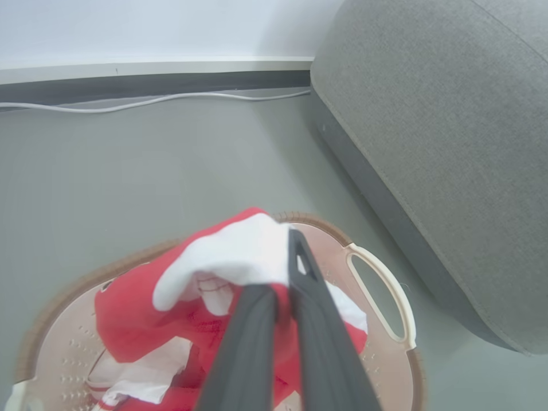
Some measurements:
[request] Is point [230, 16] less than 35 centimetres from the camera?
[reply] Nope
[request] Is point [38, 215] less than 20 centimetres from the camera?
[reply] Nope
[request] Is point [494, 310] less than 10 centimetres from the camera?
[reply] Nope
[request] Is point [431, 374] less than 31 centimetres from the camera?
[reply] Nope
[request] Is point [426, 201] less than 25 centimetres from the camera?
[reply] Nope
